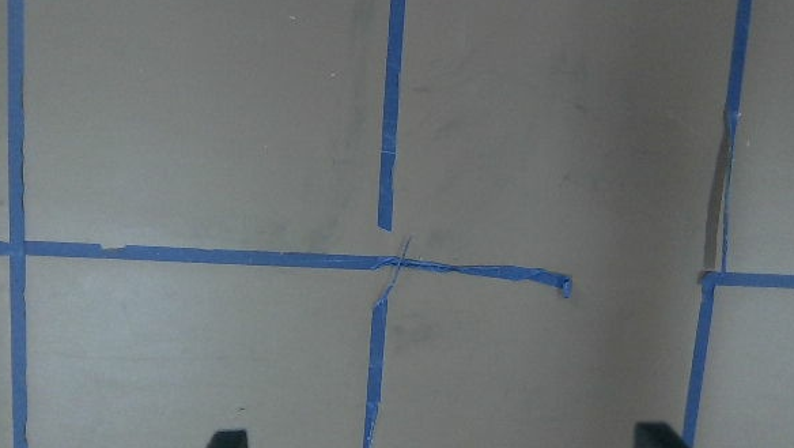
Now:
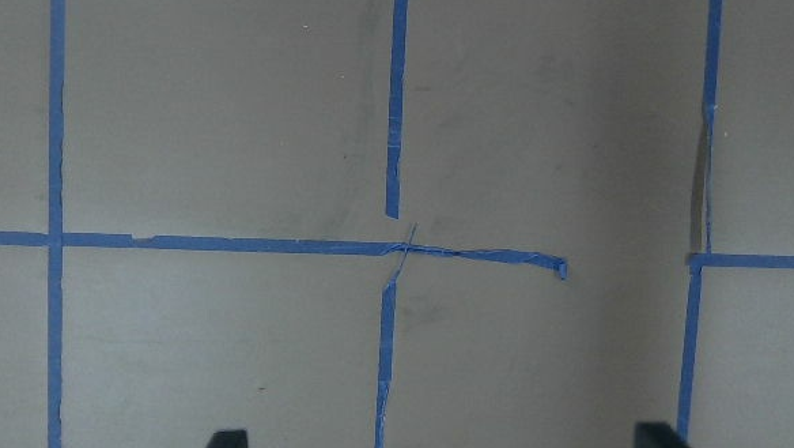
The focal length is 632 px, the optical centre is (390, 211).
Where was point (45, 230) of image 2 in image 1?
[6, 238]
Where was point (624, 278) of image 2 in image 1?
[633, 297]
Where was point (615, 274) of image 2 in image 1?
[623, 292]
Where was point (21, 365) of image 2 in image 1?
out of view
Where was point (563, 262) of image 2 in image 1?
[568, 279]
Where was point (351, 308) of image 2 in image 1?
[339, 325]
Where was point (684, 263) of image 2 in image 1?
[696, 282]
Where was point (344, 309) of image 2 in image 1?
[331, 326]
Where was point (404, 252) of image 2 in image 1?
[397, 267]
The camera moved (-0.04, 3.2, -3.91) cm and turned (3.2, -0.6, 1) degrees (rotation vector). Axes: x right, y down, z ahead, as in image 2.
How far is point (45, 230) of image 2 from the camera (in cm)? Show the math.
Same point in image 1: (6, 238)
Lens distortion: small
Without the rotation = (6, 238) rotated by (-3.2, 0.6, -1) degrees = (14, 280)
Disparity in y = 280 - 230 = 50 px
Pixels from centre = 280 - 211 = 69 px
Depth = (focal length * move down - pixels from centre * move ahead) / disparity = (632 * 3.2 - 69 * (-3.91)) / 50 = (2022.4 - (-269.79)) / 50 = 2292.19 / 50 = 45.8 cm
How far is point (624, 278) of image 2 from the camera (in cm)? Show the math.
Same point in image 1: (633, 297)
Lens distortion: small
Without the rotation = (633, 297) rotated by (-3.2, 0.6, -1) degrees = (645, 329)
Disparity in y = 329 - 278 = 51 px
Pixels from centre = 329 - 211 = 118 px
Depth = (focal length * move down - pixels from centre * move ahead) / disparity = (632 * 3.2 - 118 * (-3.91)) / 51 = (2022.4 - (-461.38)) / 51 = 2483.78 / 51 = 48.7 cm
